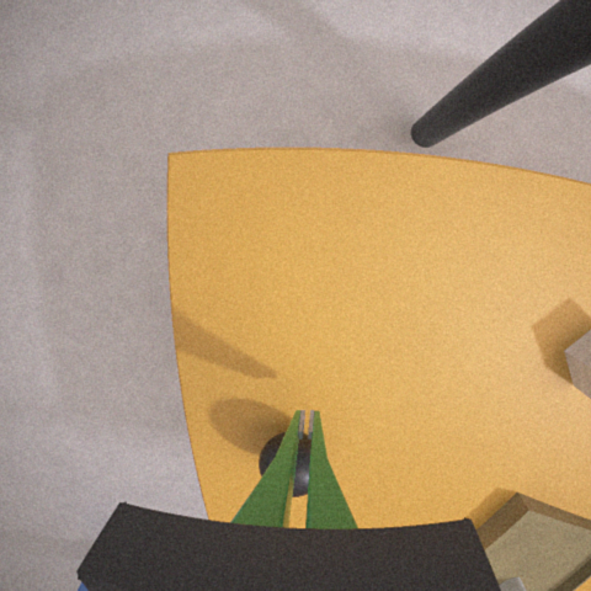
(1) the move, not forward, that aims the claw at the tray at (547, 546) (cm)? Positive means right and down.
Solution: (+23.6, +20.9)
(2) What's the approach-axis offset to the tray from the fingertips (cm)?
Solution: 2.6
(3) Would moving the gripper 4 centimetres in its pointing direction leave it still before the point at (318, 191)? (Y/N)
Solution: N
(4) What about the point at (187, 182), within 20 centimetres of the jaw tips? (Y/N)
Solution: Y
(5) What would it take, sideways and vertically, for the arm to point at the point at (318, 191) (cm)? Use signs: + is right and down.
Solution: (+0.6, -11.2)
